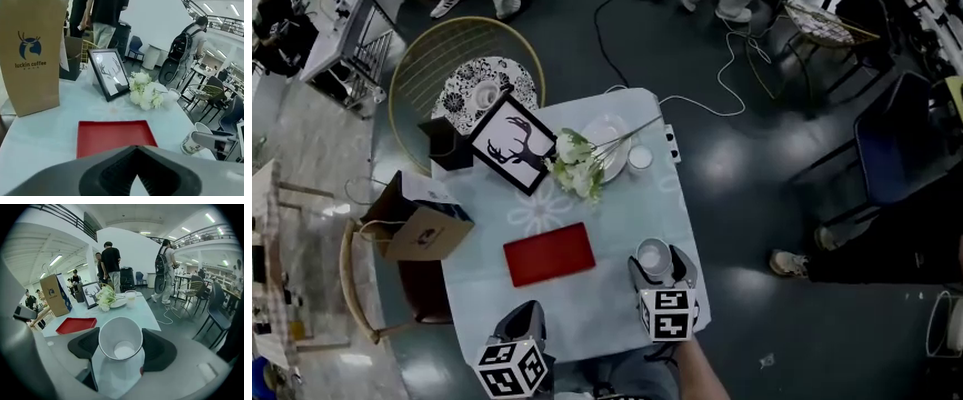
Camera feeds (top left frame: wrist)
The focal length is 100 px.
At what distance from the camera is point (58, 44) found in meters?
0.181

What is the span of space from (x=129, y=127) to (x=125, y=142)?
5.2cm

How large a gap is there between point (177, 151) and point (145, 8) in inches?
127.76

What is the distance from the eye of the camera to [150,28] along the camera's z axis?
2.494 meters

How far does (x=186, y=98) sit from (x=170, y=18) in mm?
2464

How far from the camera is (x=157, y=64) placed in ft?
10.342

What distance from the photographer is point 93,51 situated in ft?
1.135

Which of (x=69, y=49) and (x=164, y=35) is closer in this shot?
(x=69, y=49)

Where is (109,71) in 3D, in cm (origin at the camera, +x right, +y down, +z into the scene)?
(-4.9, -10.3, 38.2)

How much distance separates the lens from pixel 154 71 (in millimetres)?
2984

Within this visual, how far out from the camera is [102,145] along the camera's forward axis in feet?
0.749

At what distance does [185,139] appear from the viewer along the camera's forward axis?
0.825 feet

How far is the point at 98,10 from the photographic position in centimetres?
106.6

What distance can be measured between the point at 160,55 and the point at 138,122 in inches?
127.88

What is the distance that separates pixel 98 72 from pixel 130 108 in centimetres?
17.1

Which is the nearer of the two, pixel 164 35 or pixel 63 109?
pixel 63 109

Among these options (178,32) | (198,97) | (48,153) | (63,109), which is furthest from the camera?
(178,32)

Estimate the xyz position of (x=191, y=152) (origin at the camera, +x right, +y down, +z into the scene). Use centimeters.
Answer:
(20.0, 16.2, 23.0)

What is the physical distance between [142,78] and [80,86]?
243 millimetres

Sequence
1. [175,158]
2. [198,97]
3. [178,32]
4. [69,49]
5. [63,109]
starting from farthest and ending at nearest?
1. [178,32]
2. [198,97]
3. [69,49]
4. [63,109]
5. [175,158]

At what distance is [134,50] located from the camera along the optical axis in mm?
2709

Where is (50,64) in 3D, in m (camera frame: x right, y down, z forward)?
(-0.159, -0.073, 0.195)

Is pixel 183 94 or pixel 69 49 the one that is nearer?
pixel 69 49
